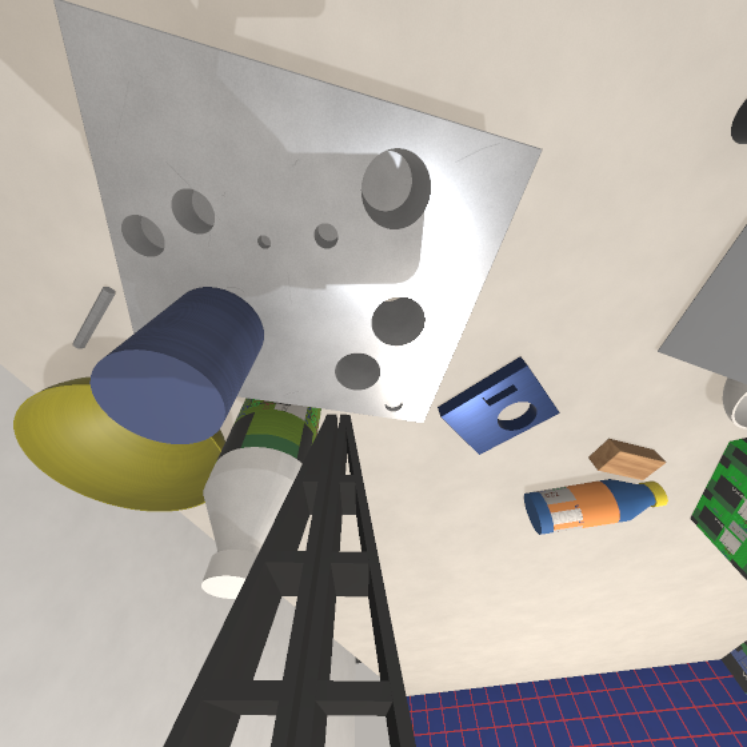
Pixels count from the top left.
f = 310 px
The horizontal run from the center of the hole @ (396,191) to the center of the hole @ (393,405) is 13 centimetres.
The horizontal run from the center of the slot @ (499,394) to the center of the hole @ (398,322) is 15 centimetres.
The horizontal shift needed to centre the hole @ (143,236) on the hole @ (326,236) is 9 centimetres.
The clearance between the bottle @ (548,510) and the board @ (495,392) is 12 centimetres.
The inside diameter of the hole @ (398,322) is 3 centimetres.
